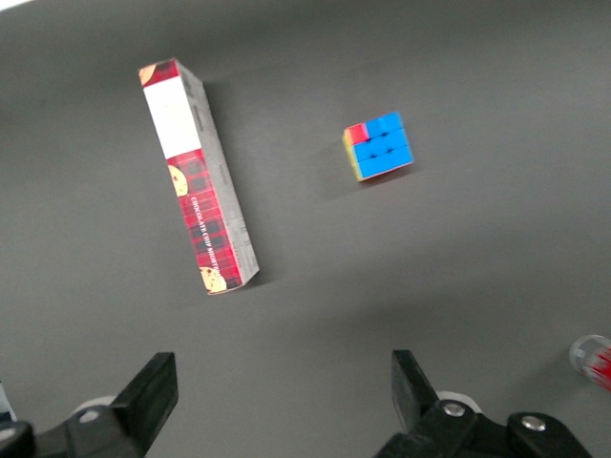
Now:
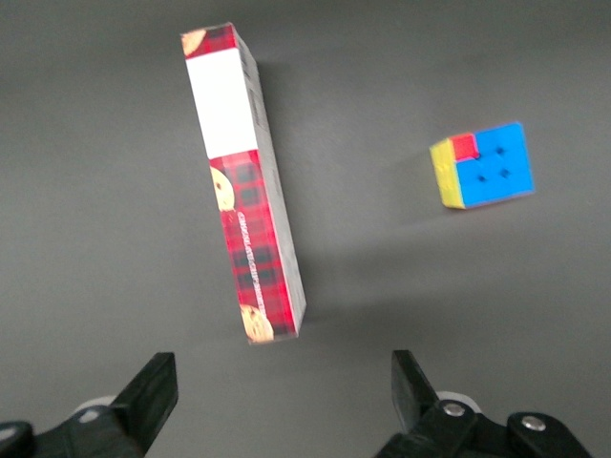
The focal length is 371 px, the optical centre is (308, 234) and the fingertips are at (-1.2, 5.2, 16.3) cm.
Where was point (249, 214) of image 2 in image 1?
[199, 197]
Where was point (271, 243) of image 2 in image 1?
[218, 217]
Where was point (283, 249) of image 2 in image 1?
[228, 222]
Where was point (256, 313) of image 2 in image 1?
[212, 271]
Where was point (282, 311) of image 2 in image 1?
[230, 267]
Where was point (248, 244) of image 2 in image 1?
[201, 220]
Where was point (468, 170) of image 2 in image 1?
[362, 150]
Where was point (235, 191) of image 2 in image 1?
[188, 181]
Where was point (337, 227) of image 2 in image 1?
[276, 205]
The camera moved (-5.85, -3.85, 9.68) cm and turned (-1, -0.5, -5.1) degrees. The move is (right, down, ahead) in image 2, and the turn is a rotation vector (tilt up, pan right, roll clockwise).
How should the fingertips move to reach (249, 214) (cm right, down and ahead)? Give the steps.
In image 1: (199, 197)
Lens distortion: small
Corrected for the turn = (199, 197) rotated by (1, 0.5, 5.1) degrees = (206, 181)
Disparity in x = 206 - 249 = -43 px
Pixels from centre = 206 - 308 = -102 px
Depth = (focal length * move right - pixels from centre * move ahead) / disparity = (371 * (-5.85) - (-102) * 9.68) / (-43) = (-2170.35 - (-987.36)) / (-43) = -1182.99 / (-43) = 27.5 cm
Right of the camera = (x - centre x) * depth / focal length = (249 - 308) * 27.5 / 371 = -4.4 cm
Down from the camera = (y - centre y) * depth / focal length = (214 - 234) * 27.5 / 371 = -1.5 cm
Offset = (right, down, depth) - fingertips = (-4.4, -1.5, 27.5) - (-1.2, 5.2, 16.3) = (-3.2, -6.7, 11.2) cm
Would the fingertips close on that exact spot? no
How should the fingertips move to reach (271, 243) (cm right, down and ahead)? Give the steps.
In image 1: (218, 217)
Lens distortion: small
Corrected for the turn = (218, 217) rotated by (1, 0.5, 5.1) degrees = (223, 203)
Disparity in x = 223 - 271 = -48 px
Pixels from centre = 223 - 308 = -85 px
Depth = (focal length * move right - pixels from centre * move ahead) / disparity = (371 * (-5.85) - (-85) * 9.68) / (-48) = (-2170.35 - (-822.8)) / (-48) = -1347.55 / (-48) = 28.1 cm
Right of the camera = (x - centre x) * depth / focal length = (271 - 308) * 28.1 / 371 = -2.8 cm
Down from the camera = (y - centre y) * depth / focal length = (243 - 234) * 28.1 / 371 = 0.7 cm
Offset = (right, down, depth) - fingertips = (-2.8, 0.7, 28.1) - (-1.2, 5.2, 16.3) = (-1.6, -4.5, 11.8) cm
Would the fingertips close on that exact spot? no
